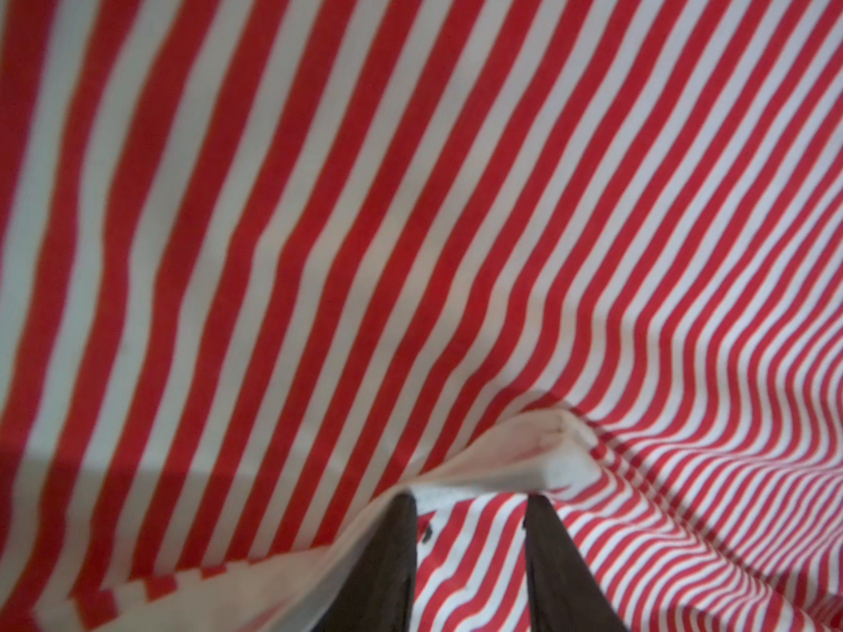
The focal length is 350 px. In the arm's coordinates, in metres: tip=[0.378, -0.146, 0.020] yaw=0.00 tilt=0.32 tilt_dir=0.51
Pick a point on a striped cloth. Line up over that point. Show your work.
Striped cloth: pixel (337, 229)
Spot straight below the gripper: (459, 493)
Gap right in the image ≈ -0.026 m
Gap up in the image ≈ 0.070 m
Image right, in the arm's axes = (cos(yaw), sin(yaw)) = (cos(0.00), sin(0.00)) = (1.000, 0.000)
Image up, in the arm's axes = (-sin(yaw), cos(yaw)) = (0.000, 1.000)
Move = gap right × image right + gap up × image up = -0.026 × (1.000, 0.000) + 0.070 × (0.000, 1.000) = (-0.026, 0.070) m
New position = tip + move = (0.378, -0.146) + (-0.026, 0.070) = (0.352, -0.076) m
Length of the move = √((-0.026)² + 0.070²) = 0.075 m
Already lined up (within 0.02 m)? 0.075 ≥ 0.02, so no
